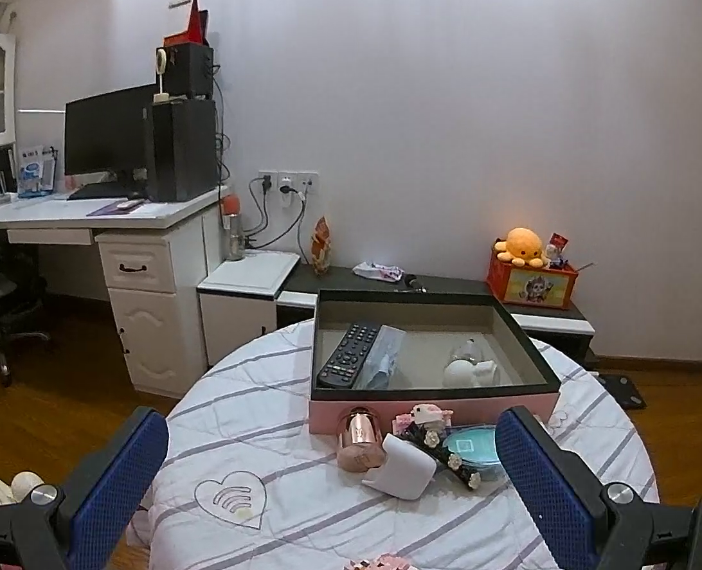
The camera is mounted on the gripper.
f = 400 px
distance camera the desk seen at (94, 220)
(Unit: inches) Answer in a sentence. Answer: From the lens, the desk seen at (94, 220) is about 44.4 inches away.
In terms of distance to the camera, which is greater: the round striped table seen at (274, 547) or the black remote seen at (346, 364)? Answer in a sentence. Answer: In this photo, of the round striped table seen at (274, 547) and the black remote seen at (346, 364), the more distant one is the black remote.
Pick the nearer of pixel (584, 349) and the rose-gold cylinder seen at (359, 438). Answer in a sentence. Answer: Between pixel (584, 349) and the rose-gold cylinder seen at (359, 438), the one more in the foreground is the rose-gold cylinder seen at (359, 438).
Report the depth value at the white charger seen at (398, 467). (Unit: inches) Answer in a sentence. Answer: The white charger seen at (398, 467) lies at roughly 12.5 inches from the camera.
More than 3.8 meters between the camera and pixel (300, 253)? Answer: no
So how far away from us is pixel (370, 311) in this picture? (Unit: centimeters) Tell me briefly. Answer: The camera sees pixel (370, 311) at a depth of 60.0 centimeters.
